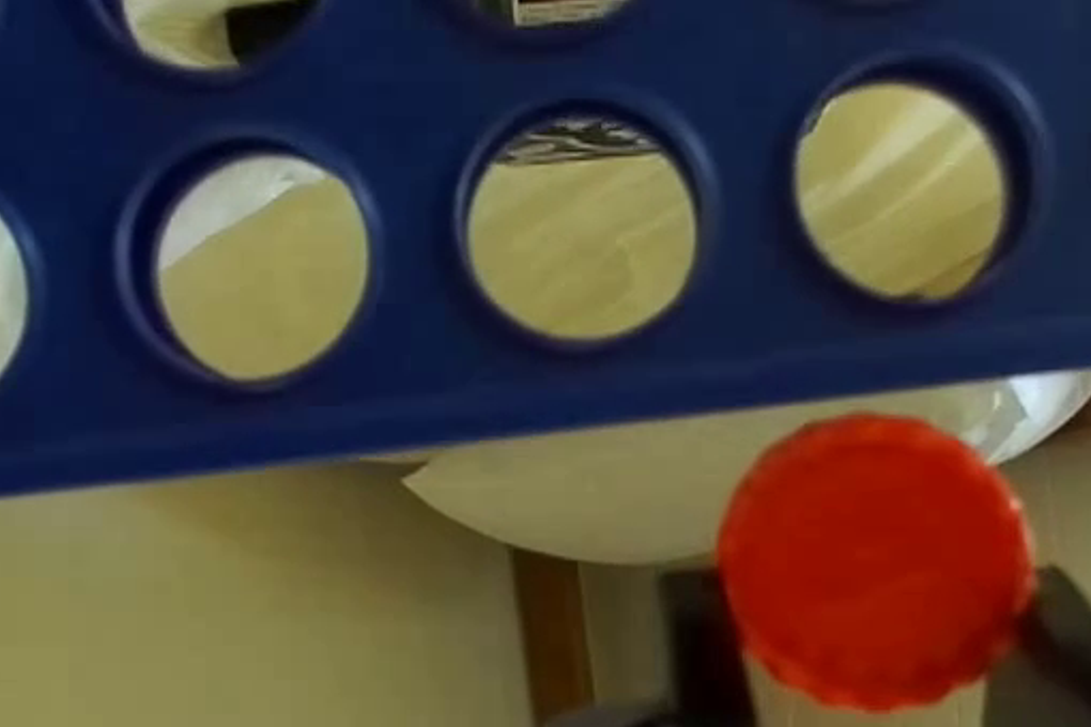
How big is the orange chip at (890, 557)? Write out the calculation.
True size ≈ 3.0 cm
Edges: (732, 610), (1020, 514)
Size in the image = √((1020 − 732)² + (610 − 514)²) = 304 px
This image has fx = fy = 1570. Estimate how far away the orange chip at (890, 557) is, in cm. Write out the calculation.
Distance from the camera = focal length × true size / size in the image = 1570 × 3.0 / 304 = 15.5 cm
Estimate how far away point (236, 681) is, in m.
1.746
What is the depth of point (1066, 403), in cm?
157.8
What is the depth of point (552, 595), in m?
2.151
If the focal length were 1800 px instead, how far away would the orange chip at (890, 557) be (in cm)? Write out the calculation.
Distance from the camera = focal length × true size / size in the image = 1800 × 3.0 / 304 = 17.8 cm
